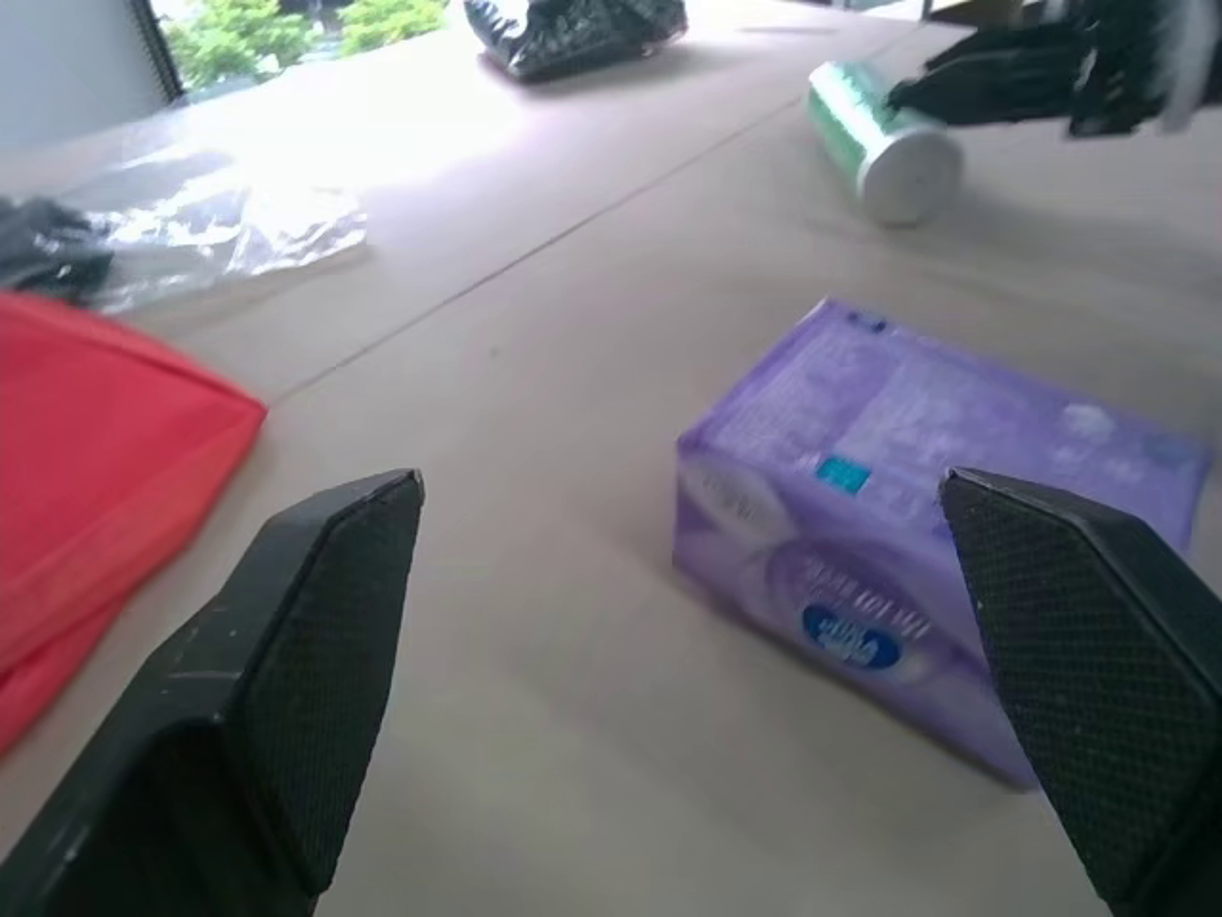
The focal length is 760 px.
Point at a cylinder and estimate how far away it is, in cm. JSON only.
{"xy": [877, 144], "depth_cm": 39.4}
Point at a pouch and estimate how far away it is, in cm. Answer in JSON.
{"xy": [96, 474], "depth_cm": 24.4}
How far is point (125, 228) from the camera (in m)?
0.41
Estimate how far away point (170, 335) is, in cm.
35.1
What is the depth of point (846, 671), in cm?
20.5
